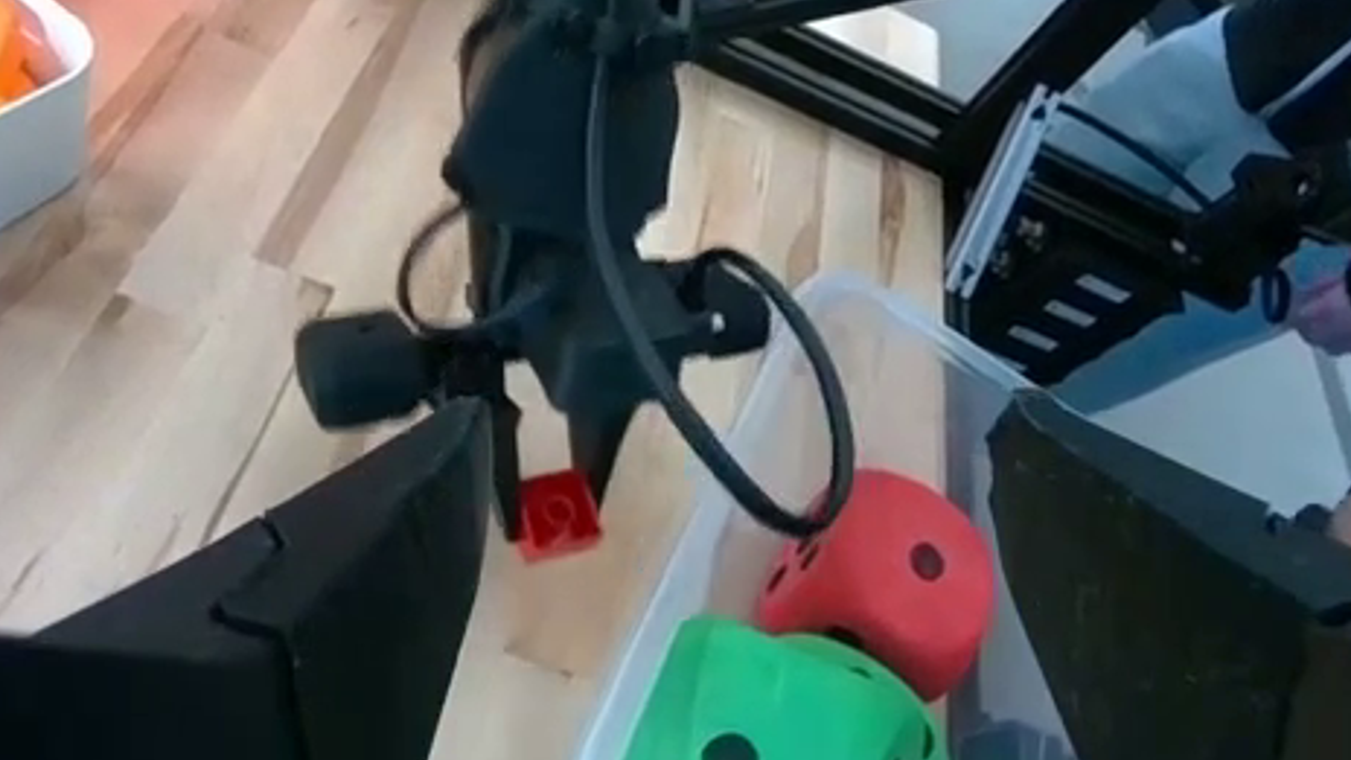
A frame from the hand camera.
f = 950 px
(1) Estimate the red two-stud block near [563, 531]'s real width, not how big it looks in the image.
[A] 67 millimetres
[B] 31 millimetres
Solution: B
